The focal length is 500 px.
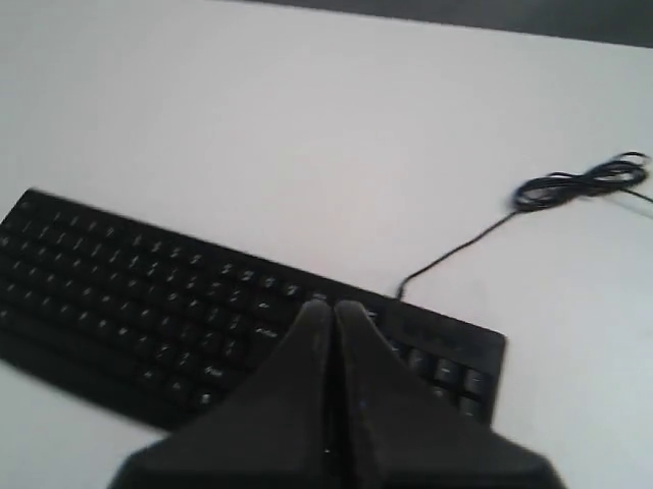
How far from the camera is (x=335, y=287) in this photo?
38.3cm

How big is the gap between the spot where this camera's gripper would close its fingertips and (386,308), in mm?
256

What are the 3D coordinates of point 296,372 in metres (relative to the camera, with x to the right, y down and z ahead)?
(-0.005, 0.024, 0.082)

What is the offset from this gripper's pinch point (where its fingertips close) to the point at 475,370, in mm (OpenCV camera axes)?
(100, 65, 221)

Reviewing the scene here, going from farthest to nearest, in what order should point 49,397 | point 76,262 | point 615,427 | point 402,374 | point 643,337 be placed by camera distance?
point 76,262 > point 49,397 > point 643,337 > point 615,427 > point 402,374

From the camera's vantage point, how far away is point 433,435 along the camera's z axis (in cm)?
6.2

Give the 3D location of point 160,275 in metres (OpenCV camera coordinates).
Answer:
(-0.132, 0.041, 0.404)

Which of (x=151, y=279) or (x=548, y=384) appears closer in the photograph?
(x=548, y=384)

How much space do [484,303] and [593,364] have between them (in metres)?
0.083

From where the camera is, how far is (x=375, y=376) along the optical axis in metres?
0.081

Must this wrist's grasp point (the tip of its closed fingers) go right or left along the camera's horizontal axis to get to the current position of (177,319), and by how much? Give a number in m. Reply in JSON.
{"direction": "left", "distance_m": 0.115}

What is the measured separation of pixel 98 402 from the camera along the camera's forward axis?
0.368m

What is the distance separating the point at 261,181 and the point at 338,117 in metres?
0.105

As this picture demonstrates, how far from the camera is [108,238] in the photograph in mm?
429

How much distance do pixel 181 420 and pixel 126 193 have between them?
0.763 feet

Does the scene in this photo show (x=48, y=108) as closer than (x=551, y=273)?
No

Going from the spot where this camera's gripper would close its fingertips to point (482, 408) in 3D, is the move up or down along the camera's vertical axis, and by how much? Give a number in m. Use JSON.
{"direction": "down", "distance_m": 0.086}

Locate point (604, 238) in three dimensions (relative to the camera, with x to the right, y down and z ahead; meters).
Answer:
(0.223, 0.012, 0.405)

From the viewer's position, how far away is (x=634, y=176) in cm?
42.6

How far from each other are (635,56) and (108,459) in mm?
587

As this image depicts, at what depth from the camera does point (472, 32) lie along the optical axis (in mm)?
551

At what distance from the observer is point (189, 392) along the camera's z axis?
0.356m

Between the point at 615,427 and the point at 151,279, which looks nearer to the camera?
the point at 615,427

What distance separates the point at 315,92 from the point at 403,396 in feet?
1.595

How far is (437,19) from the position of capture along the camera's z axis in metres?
0.598

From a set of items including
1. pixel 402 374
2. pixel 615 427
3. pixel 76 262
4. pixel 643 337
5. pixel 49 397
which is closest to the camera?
pixel 402 374
